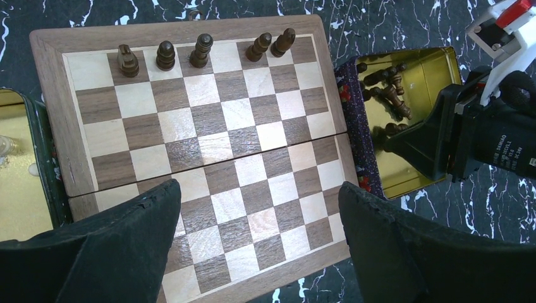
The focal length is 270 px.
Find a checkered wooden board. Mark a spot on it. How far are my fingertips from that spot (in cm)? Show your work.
Where the fingertips would meet: pixel (258, 186), depth ≈ 14.9 cm
Checkered wooden board: pixel (259, 218), depth ≈ 28.2 cm
Ahead = object depth - fingertip depth = 28.2 - 14.9 = 13.3 cm
Right of the fingertips ≈ -0.1 cm
Down from the fingertips ≈ 4.8 cm
Distance = √(ahead² + right² + down²) = √(13.3² + (-0.1)² + 4.8²) = 14.1 cm
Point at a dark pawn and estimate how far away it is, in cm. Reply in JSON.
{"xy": [282, 45], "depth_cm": 27.7}
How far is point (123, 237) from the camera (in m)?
0.088
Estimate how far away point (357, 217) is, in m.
0.119
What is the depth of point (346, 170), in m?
0.322
